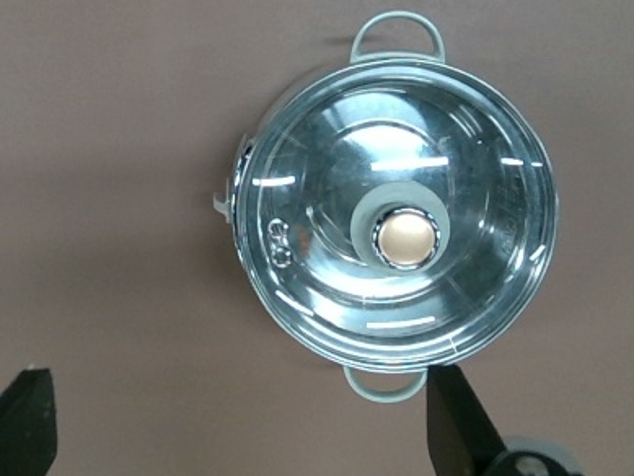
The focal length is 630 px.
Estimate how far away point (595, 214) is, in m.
0.599
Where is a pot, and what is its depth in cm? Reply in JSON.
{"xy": [388, 202], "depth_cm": 43.4}
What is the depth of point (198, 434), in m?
0.635
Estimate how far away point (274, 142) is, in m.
0.501
